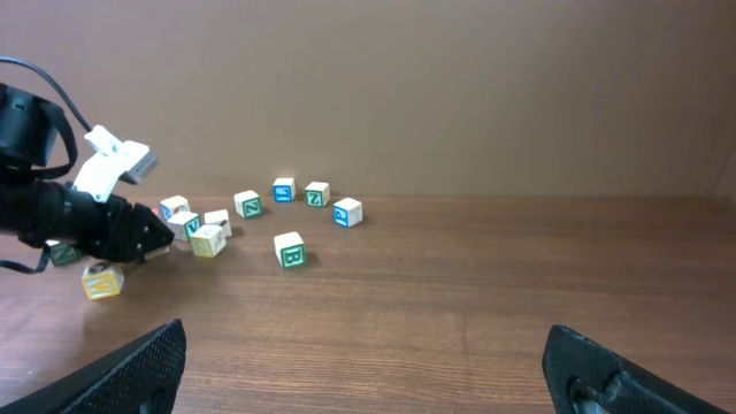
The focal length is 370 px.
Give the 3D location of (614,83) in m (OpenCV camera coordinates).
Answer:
(0.364, -0.178, 0.537)

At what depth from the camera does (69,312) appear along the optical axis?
0.385m

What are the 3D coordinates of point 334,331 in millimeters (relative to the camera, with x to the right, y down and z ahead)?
(-29, 118, 351)

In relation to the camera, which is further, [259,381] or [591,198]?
[591,198]

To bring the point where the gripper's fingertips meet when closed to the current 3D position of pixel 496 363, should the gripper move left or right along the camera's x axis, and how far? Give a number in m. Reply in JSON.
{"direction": "right", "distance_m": 0.112}

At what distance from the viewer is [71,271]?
45.2 cm

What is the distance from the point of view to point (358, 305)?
384 mm

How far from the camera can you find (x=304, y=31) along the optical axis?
53.3 centimetres

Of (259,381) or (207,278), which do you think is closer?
(259,381)

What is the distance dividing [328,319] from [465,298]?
5.65 inches

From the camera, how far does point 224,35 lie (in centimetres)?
54.2

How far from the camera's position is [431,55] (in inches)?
21.15

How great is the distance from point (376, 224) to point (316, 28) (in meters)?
0.294

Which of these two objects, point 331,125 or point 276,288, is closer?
point 276,288

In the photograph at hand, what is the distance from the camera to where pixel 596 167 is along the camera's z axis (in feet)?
1.947

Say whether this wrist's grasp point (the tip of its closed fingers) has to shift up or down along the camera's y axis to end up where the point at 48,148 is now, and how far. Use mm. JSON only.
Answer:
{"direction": "up", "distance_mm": 88}

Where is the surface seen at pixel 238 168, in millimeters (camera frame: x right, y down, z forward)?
(-214, -64, 635)

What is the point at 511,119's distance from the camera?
569 millimetres

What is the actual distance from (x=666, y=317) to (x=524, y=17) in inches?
15.86

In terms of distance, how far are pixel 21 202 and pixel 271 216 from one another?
293mm

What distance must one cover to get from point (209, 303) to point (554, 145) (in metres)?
0.537

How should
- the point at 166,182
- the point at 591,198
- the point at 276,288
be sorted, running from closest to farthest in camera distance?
the point at 276,288 → the point at 591,198 → the point at 166,182

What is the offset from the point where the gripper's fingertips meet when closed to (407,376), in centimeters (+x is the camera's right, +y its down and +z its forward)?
(3.6, 10.5, 20.9)

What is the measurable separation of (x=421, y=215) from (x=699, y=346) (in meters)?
0.334

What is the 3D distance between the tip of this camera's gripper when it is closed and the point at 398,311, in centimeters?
29.2

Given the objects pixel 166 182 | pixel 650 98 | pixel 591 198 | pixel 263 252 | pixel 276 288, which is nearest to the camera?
pixel 276 288

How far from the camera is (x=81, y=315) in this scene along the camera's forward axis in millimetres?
381
